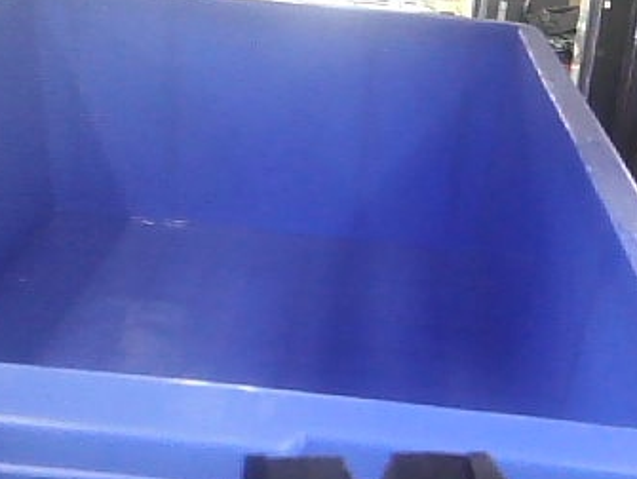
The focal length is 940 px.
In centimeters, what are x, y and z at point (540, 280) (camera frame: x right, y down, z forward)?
(10.7, 2.0, 45.0)

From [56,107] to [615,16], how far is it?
0.643 metres

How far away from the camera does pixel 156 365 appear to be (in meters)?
0.522

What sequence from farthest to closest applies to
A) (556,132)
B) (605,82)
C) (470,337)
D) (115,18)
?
1. (605,82)
2. (115,18)
3. (470,337)
4. (556,132)

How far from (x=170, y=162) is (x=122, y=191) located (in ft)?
0.134

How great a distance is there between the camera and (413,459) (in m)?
0.106

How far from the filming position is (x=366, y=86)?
653 millimetres

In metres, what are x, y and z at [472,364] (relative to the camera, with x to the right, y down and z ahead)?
(0.089, 0.072, 0.541)

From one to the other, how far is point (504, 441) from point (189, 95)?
19.15 inches

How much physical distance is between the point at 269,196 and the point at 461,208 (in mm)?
139

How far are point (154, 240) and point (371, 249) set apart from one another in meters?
0.151

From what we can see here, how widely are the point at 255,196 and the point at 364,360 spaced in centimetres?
18.9

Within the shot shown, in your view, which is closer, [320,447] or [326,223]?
[320,447]

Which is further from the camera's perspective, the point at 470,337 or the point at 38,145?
the point at 38,145

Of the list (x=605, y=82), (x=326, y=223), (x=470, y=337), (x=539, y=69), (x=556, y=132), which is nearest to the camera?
(x=556, y=132)

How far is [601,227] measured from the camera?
0.354m

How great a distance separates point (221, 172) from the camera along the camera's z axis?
2.228ft

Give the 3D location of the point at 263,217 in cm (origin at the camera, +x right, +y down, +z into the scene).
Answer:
(-4.0, -1.6, 68.8)

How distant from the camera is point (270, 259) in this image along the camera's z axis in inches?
25.51

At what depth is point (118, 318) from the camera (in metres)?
0.564

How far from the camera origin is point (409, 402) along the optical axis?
503 millimetres

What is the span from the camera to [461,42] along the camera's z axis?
0.640 m

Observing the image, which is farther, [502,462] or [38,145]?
[38,145]
